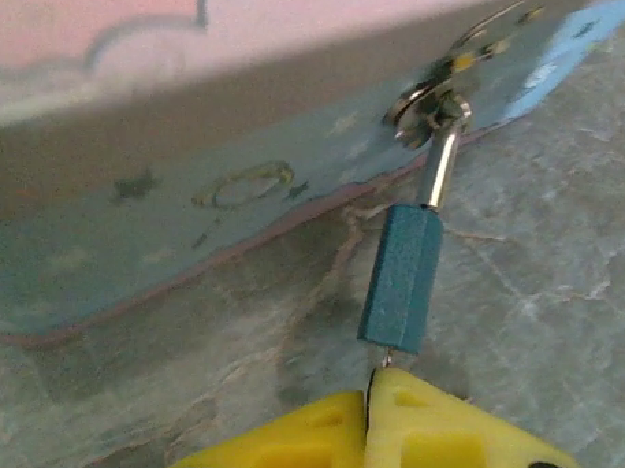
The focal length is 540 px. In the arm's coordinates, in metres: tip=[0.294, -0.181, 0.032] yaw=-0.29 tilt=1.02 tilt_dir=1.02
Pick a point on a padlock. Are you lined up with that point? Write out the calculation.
Padlock: pixel (400, 275)
Going straight down, the gripper lands at: (325, 422)
Error right in the image ≈ 0.002 m
Error up in the image ≈ 0.019 m
Image right, in the arm's axes = (cos(yaw), sin(yaw)) = (cos(-0.29), sin(-0.29)) = (0.958, -0.286)
Image up, in the arm's axes = (-sin(yaw), cos(yaw)) = (0.286, 0.958)
Move = error right · image right + error up · image up = 0.002 · (0.958, -0.286) + 0.019 · (0.286, 0.958) = (0.007, 0.018) m
Target = tip + move = (0.294, -0.181) + (0.007, 0.018) = (0.301, -0.163) m
Length of the move = √(0.007² + 0.018²) = 0.019 m
Lined up (within 0.02 m)? 0.019 < 0.02, so yes
